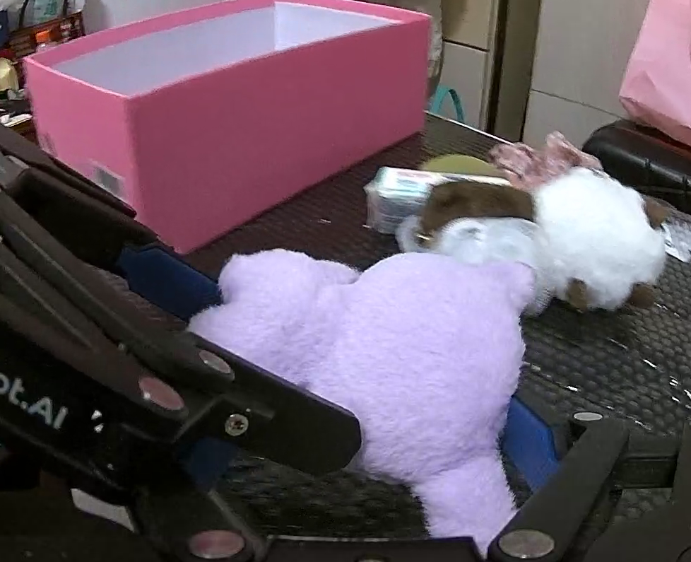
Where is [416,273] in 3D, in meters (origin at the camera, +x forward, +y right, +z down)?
(0.146, 0.020, -0.002)

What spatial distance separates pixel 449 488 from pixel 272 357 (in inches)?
2.18

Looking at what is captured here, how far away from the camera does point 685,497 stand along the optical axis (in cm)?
5.6

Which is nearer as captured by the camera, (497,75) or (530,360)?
(530,360)

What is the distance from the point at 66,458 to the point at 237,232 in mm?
284

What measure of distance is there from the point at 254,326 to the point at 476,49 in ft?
4.26

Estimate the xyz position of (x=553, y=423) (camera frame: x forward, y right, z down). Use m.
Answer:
(0.103, 0.044, 0.030)

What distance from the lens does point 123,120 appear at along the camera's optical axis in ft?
0.82

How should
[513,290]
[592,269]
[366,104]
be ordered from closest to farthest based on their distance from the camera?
[513,290]
[592,269]
[366,104]

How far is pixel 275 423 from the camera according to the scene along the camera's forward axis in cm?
10.3

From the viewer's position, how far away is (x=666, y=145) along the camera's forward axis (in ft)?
2.59

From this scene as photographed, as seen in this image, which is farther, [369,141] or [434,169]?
[369,141]

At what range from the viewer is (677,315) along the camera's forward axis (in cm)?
27.2

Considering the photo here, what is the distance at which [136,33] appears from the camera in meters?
0.41

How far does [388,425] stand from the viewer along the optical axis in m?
0.12

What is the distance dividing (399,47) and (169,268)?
30.4 cm

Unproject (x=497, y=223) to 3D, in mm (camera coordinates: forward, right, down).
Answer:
(261, 77, -29)

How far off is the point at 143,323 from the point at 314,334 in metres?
0.06

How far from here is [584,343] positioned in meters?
0.26

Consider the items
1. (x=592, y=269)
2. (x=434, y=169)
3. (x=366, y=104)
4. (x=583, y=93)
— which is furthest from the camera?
(x=583, y=93)

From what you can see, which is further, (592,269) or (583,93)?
(583,93)

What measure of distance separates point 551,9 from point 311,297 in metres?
1.08

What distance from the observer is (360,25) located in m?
0.46
